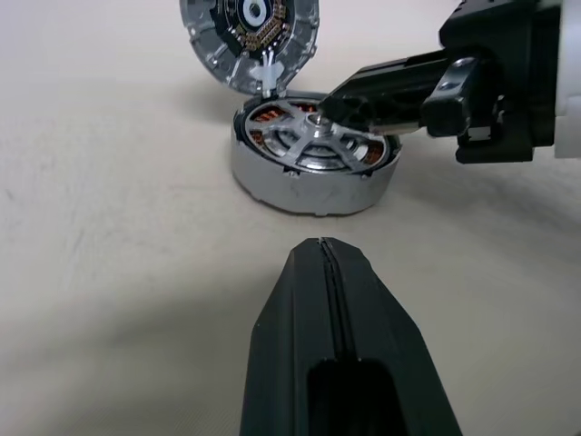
- which one is more distant the spot at pixel [178, 98] or the spot at pixel [271, 15]
Format: JSON
- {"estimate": "spot at pixel [178, 98]"}
- closer to camera: the spot at pixel [556, 191] or the spot at pixel [560, 24]? Format: JSON
- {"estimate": "spot at pixel [560, 24]"}
- depth of the spot at pixel [403, 136]
Give it in inches. Format: JSON
- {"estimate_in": 10.0}
- From this vantage point, how far off is the spot at pixel [4, 183], in inches? Format: JSON
- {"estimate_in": 6.7}
- What distance is the spot at pixel [99, 112] from the camera at, in inches? Format: JSON
- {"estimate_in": 9.0}
